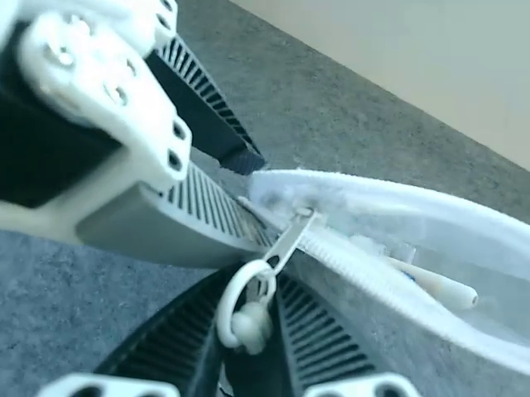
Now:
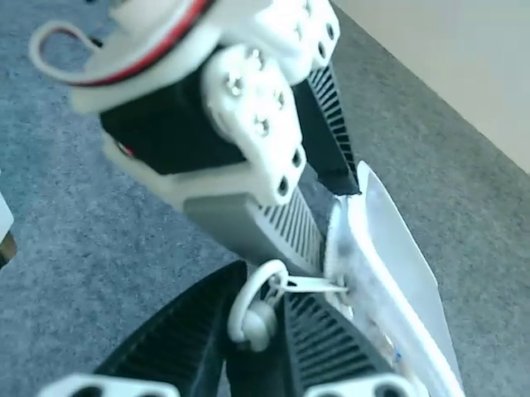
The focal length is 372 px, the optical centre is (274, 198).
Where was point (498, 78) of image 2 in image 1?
[423, 53]
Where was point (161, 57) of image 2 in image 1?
moved
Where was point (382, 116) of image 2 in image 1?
[319, 114]
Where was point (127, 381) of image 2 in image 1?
on the gripper
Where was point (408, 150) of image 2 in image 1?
[352, 143]
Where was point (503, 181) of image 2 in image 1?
[451, 151]
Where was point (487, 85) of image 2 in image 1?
[413, 62]
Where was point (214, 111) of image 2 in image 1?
moved
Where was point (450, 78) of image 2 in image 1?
[377, 63]
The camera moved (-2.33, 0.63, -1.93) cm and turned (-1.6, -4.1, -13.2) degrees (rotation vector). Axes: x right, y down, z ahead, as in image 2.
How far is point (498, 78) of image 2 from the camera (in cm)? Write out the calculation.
In image 1: (423, 53)
Lens distortion: small
With the camera's turn undone = (423, 53) rotated by (1.6, 4.1, 13.2) degrees = (489, 79)
Shift in x = 489 - 498 = -9 px, too small to triangulate
Depth by eye ≈ 45.6 cm
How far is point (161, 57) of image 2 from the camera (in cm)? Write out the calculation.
In image 1: it moved, so can't triangulate
Depth by eye ≈ 7.4 cm
